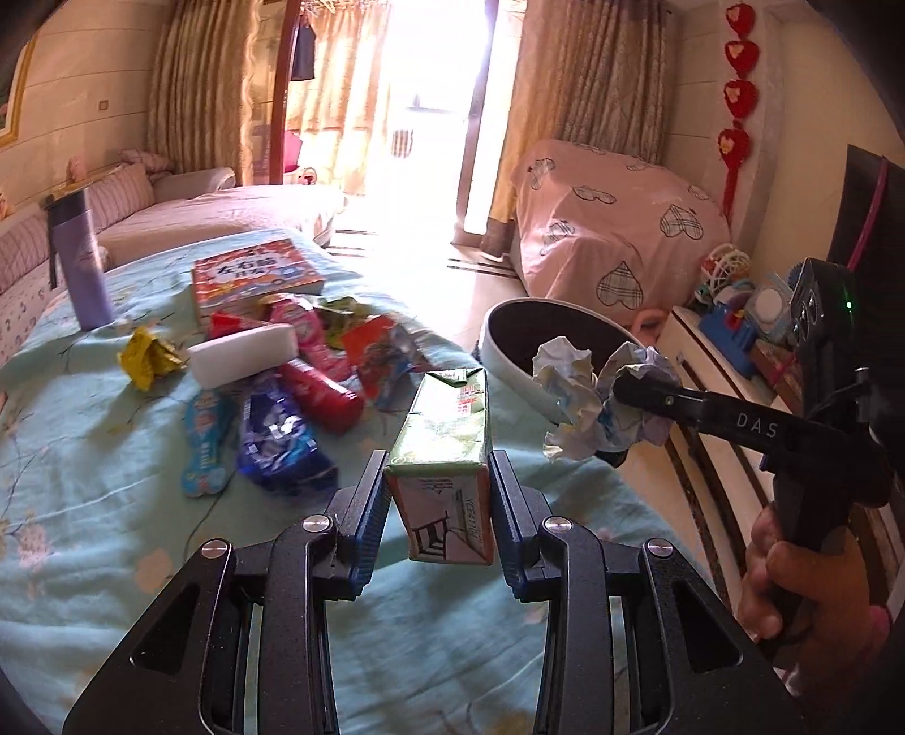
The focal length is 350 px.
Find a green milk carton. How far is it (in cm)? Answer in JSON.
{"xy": [447, 447], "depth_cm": 9.9}
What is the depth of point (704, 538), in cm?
66.2
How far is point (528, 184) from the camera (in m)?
1.639
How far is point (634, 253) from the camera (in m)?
1.111
